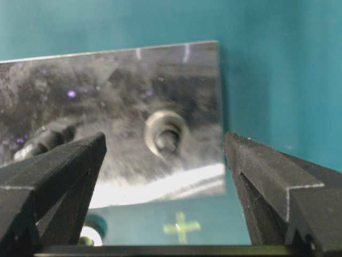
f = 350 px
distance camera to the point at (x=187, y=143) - 0.223 m
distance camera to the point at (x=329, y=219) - 0.079 m
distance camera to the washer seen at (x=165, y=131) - 0.181 m
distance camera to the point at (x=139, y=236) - 0.268 m
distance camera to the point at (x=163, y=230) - 0.267 m
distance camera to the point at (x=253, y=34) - 0.230 m
